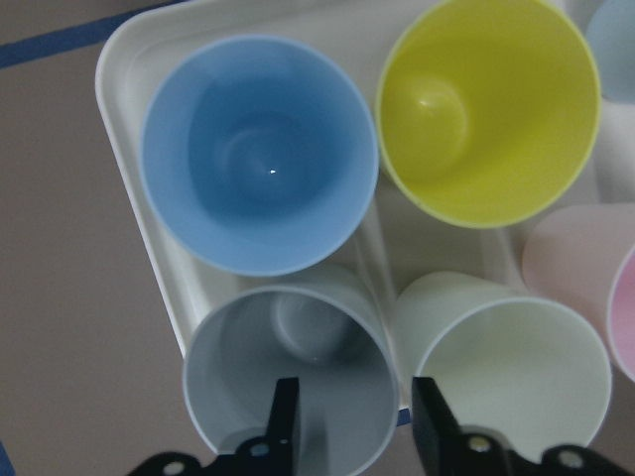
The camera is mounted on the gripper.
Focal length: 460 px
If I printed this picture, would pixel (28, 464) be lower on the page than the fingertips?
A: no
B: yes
B
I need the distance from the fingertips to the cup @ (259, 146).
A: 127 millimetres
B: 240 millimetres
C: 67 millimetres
A
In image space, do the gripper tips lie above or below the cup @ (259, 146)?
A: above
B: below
B
